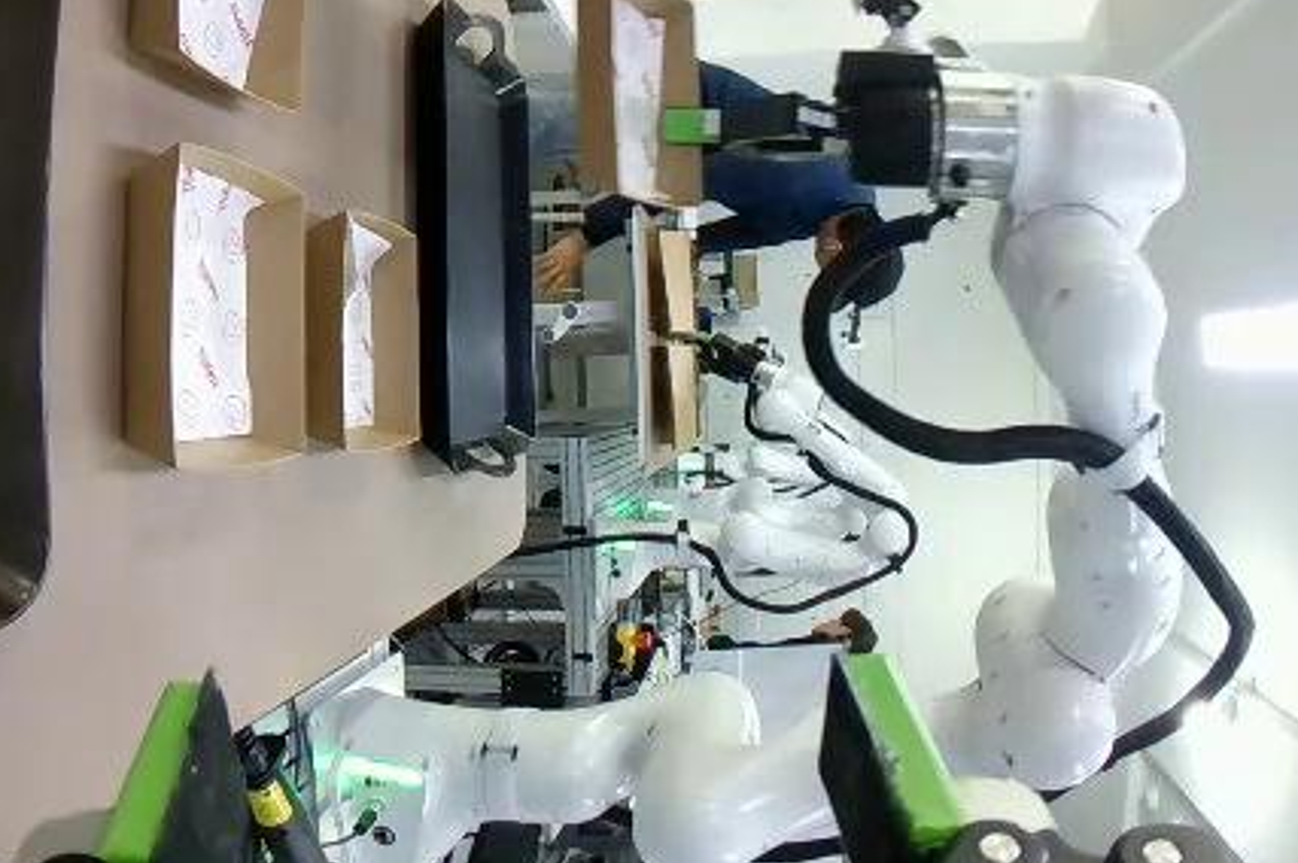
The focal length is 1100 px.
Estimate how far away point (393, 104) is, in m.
0.832
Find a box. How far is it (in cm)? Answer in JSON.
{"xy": [275, 229], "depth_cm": 59.1}
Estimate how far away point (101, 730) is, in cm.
43.2
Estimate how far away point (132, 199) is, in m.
0.481
